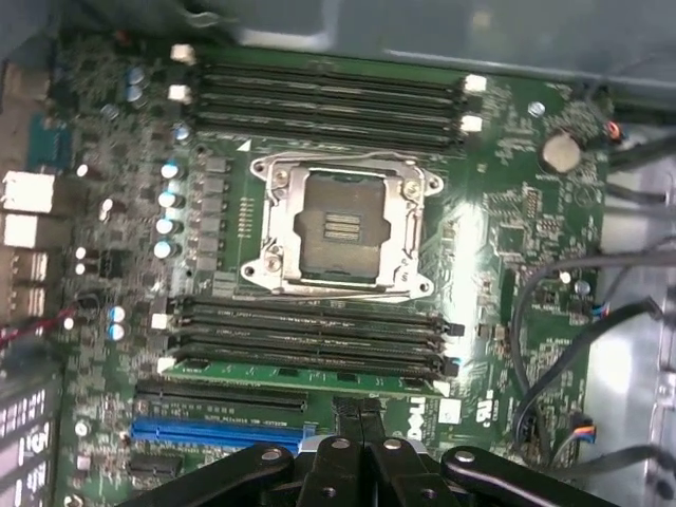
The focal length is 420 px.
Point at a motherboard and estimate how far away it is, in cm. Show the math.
Location: (311, 232)
Edges: (65, 272), (601, 223)
Size in pixels = sqrt((601 - 65)^2 + (272 - 223)^2) = 538 px
True size ≈ 29.3 cm
Distance = focal length * true size / size in pixels = 420 * 29.3 / 538 = 22.9 cm
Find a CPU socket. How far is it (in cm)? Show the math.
Location: (341, 231)
Edges: (263, 217), (420, 231)
Size in pixels = sqrt((420 - 263)^2 + (231 - 217)^2) = 158 px
True size ≈ 8.3 cm
Distance = focal length * true size / size in pixels = 420 * 8.3 / 158 = 22.1 cm
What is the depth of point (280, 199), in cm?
22.0
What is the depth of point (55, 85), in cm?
20.1
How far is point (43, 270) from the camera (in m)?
0.206
